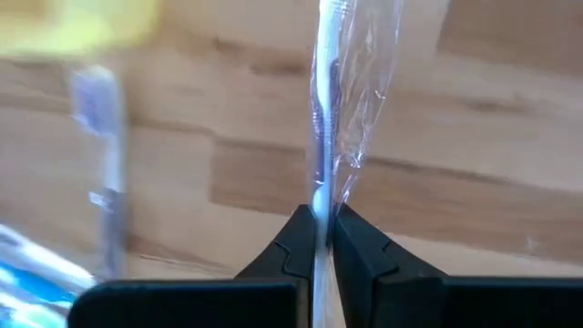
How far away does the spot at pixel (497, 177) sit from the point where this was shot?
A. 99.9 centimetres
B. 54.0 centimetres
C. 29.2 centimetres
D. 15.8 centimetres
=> D.
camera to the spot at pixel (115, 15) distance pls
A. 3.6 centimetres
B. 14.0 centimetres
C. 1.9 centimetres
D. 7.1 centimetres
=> B.
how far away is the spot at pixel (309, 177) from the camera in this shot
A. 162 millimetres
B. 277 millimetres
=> A.
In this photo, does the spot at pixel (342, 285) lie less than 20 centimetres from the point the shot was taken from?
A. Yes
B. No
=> A.
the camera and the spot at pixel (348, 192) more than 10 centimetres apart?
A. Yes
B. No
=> A.
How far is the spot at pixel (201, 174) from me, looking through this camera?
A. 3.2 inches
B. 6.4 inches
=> B.
